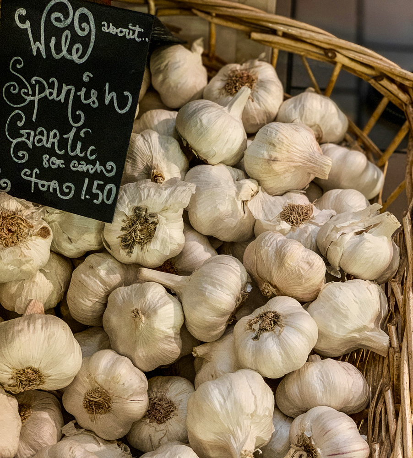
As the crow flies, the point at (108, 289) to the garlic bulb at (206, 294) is 7.4 cm.
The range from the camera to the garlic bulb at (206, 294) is 44.4 cm.
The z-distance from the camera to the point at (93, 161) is 45.2 cm.
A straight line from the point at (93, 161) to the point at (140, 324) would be 11.0 cm long.
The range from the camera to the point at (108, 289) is 47.4 cm.
